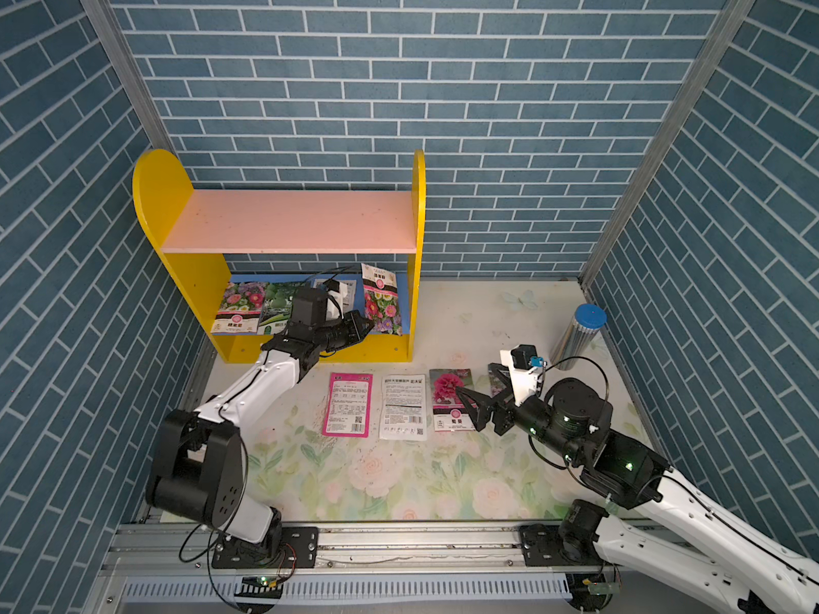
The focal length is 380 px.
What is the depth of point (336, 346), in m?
0.758
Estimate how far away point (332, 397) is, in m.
0.958
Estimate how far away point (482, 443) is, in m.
0.896
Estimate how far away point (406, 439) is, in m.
0.891
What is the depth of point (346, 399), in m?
0.957
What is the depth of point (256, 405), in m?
0.524
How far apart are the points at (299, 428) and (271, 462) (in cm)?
9.5
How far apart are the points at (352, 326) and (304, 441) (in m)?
0.335
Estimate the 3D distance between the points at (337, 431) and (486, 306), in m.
0.574
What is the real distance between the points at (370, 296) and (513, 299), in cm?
52.7
